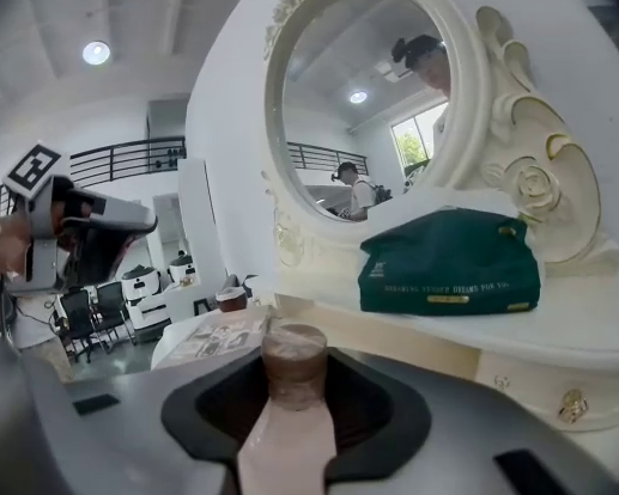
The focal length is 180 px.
In the depth comparison of the point at (x=149, y=151) and the point at (x=200, y=277), the closer one is the point at (x=200, y=277).
The camera is separated from the point at (x=420, y=236) by 13.7 cm.
The distance between the lens and the point at (x=283, y=221) is 50.3 cm.
